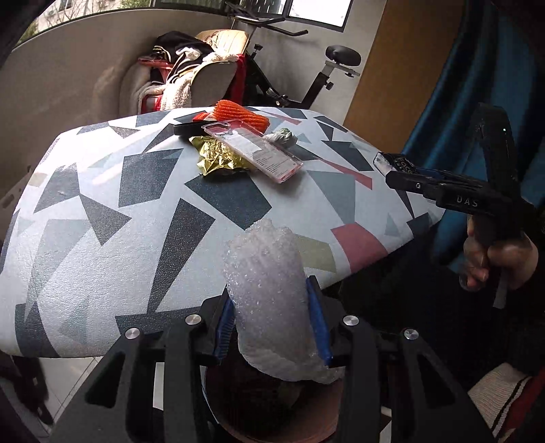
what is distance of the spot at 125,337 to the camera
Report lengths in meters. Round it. Estimated at 0.06 meters.
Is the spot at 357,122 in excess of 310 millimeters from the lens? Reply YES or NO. YES
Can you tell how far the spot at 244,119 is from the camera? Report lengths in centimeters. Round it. Depth: 37 centimeters.
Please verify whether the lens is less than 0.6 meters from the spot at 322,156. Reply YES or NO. YES
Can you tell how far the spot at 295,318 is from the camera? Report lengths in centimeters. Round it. That's 11 centimeters.
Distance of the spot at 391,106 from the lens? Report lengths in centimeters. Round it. Its depth is about 63 centimeters.
